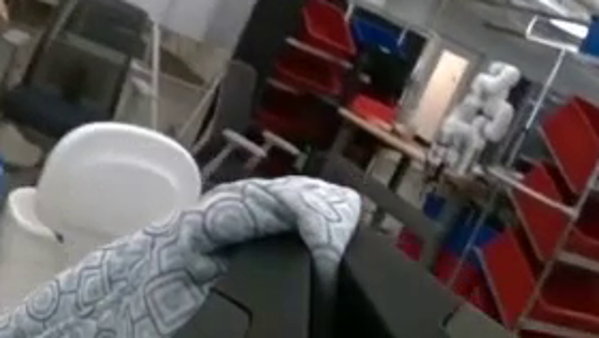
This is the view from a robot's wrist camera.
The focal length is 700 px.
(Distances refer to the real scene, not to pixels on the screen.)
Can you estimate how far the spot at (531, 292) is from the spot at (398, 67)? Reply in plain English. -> Measured in 3D, the distance from the spot at (398, 67) to the spot at (531, 292) is 2.52 m.
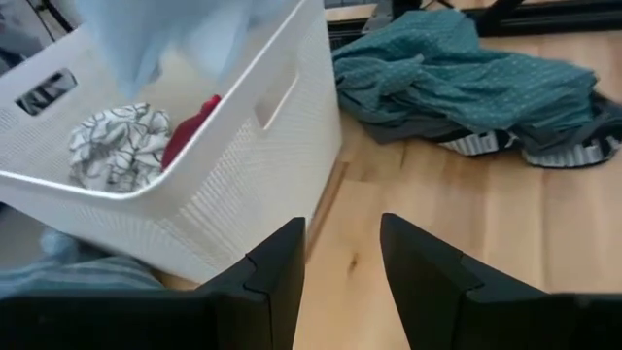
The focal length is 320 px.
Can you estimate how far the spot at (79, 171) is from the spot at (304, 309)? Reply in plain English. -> Measured in 3D, the distance from the spot at (304, 309) to the spot at (79, 171) is 0.35 m.
